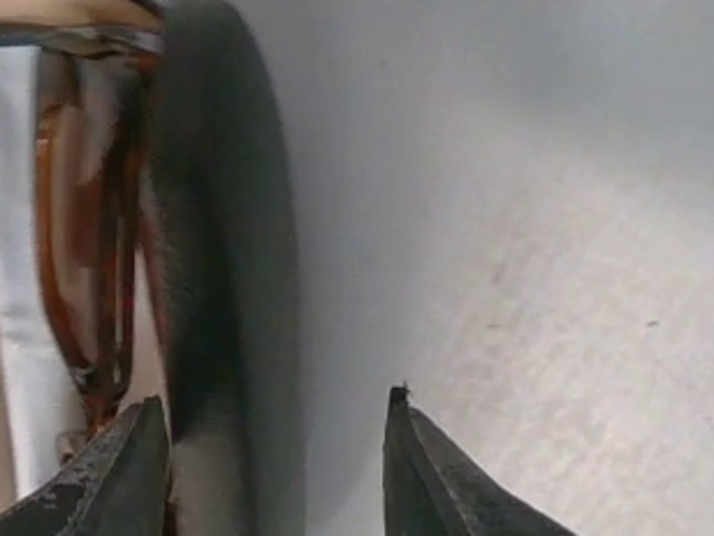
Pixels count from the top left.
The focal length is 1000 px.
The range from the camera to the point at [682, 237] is 19.3 centimeters.
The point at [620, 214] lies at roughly 19.5 centimeters from the camera.
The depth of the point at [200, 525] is 16.1 centimeters.
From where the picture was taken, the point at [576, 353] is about 20.7 centimeters away.
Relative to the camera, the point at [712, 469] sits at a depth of 20.7 centimeters.
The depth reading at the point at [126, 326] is 20.1 centimeters.
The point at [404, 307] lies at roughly 21.4 centimeters from the camera.
